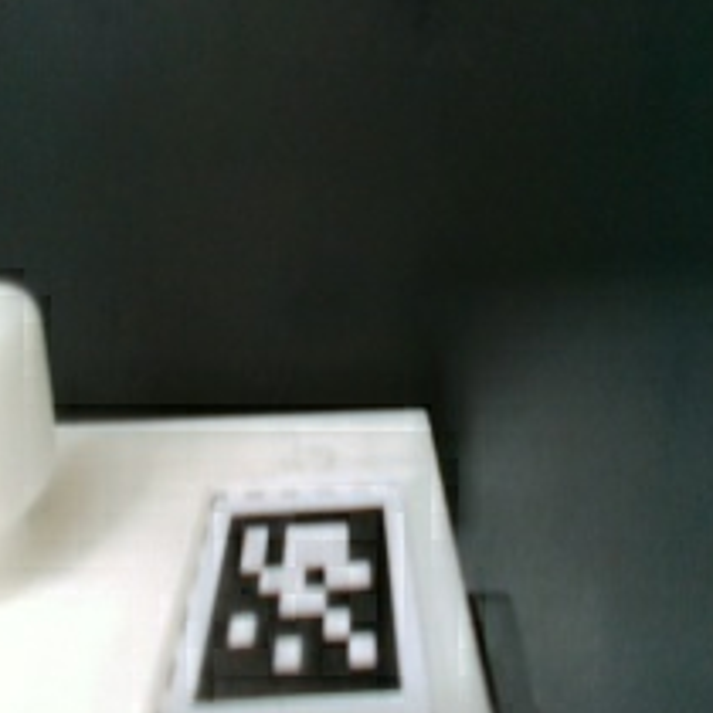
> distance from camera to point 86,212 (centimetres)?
I'd say 8.5cm.
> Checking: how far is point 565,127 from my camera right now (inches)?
Around 3.3in.
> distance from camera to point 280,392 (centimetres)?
Point 280,392 sits about 9.2cm away.
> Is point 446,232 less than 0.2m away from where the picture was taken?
Yes.
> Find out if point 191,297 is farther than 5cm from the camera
Yes.
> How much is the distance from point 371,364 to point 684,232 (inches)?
It's about 2.1in.
